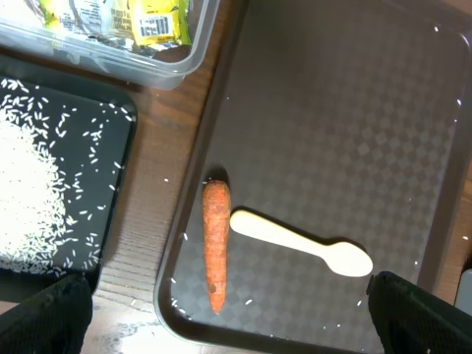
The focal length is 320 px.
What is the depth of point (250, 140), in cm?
32.1
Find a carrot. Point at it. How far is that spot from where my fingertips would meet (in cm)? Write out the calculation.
Where the fingertips would meet: pixel (224, 290), depth ≈ 9.5 cm
Carrot: pixel (217, 203), depth ≈ 29.0 cm
Ahead = object depth - fingertip depth = 29.0 - 9.5 = 19.5 cm
Right of the fingertips ≈ -0.8 cm
Down from the fingertips ≈ -1.1 cm
Straight-line distance = sqrt(ahead^2 + right^2 + down^2) = sqrt(19.5^2 + (-0.8)^2 + (-1.1)^2) = 19.5 cm
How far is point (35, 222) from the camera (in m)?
0.284
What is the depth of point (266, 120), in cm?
32.4
